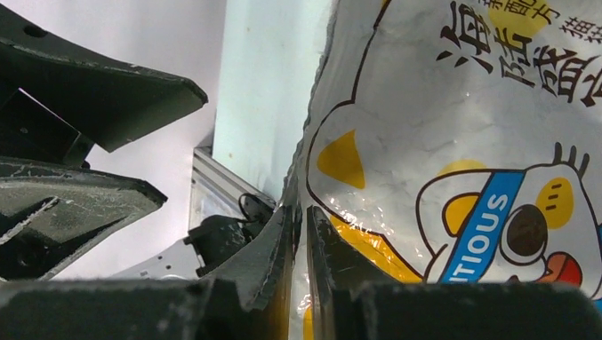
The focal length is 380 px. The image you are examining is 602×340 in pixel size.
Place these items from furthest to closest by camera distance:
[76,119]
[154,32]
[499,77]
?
[154,32] → [76,119] → [499,77]

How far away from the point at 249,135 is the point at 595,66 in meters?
0.536

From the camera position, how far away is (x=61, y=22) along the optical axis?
0.576 meters

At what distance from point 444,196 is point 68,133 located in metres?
0.187

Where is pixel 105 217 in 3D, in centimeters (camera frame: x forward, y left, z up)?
(14.0, 7.2, -1.7)

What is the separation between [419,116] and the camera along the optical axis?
146mm

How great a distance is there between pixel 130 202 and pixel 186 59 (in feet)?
2.122

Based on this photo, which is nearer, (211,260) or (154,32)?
(211,260)

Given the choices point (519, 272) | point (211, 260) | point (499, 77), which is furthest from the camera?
point (211, 260)

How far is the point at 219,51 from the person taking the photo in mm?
745

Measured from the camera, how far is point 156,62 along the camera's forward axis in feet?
2.264

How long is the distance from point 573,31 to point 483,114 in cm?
5.0

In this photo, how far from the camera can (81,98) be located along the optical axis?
180 mm

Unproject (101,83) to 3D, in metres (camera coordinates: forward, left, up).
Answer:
(0.171, 0.089, 0.039)

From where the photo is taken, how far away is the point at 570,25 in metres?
0.147

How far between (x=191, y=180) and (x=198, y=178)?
0.116 ft

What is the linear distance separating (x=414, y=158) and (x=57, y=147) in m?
0.172

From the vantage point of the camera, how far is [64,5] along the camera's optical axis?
57.1cm

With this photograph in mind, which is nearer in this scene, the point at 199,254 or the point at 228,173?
the point at 199,254

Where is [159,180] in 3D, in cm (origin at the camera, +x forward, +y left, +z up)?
(78.9, 29.2, -2.2)

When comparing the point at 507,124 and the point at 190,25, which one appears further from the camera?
the point at 190,25

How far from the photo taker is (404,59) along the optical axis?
0.139m

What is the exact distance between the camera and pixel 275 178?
0.608 meters
